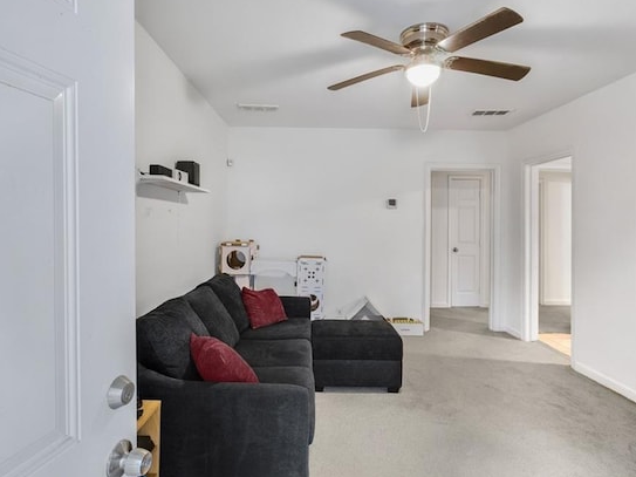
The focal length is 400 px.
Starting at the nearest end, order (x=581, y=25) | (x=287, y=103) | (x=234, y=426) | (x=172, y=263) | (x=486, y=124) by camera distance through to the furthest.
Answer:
1. (x=234, y=426)
2. (x=581, y=25)
3. (x=172, y=263)
4. (x=287, y=103)
5. (x=486, y=124)

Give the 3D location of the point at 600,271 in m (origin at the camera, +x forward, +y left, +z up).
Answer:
(3.36, -2.39, -0.28)

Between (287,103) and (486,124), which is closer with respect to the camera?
(287,103)

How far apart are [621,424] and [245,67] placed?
363 cm

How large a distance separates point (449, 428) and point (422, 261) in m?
2.60

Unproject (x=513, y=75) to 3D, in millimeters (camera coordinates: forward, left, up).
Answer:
(2350, -1164, 970)

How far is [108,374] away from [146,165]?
2.08 meters

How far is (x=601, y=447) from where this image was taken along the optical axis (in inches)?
94.6

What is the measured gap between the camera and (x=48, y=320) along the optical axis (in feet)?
1.81

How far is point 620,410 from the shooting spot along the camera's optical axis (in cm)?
287

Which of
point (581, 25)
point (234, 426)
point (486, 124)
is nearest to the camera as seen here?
point (234, 426)

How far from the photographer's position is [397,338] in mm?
3167

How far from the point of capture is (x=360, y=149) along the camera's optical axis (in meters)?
4.92

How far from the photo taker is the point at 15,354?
0.50 m

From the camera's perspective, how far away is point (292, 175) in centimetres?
491

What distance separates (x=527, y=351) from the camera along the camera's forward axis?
4213 mm

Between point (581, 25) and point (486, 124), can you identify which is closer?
point (581, 25)

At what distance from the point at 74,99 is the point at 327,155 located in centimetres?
442

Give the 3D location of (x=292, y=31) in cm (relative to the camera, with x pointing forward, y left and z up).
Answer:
(238, 16, 126)

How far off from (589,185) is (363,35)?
2.71 meters

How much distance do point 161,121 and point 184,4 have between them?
0.86 m

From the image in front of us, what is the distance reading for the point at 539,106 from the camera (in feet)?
12.8
